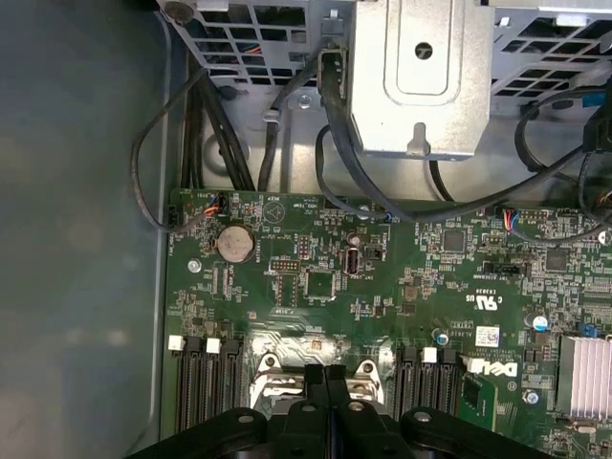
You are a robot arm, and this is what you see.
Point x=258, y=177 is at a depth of 9.1 in.
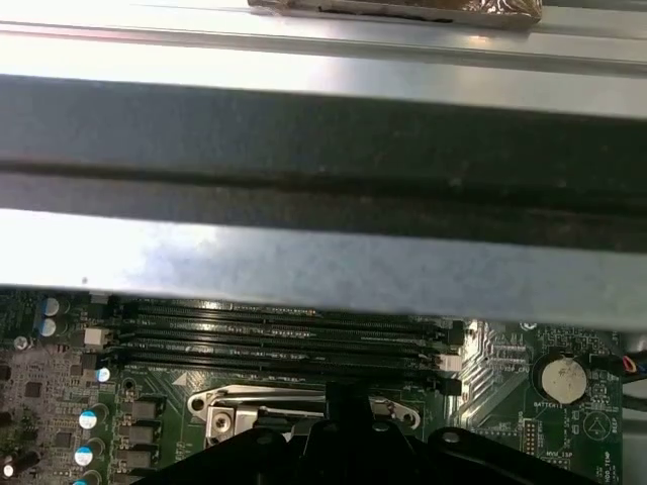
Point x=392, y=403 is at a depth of 6.9 in.
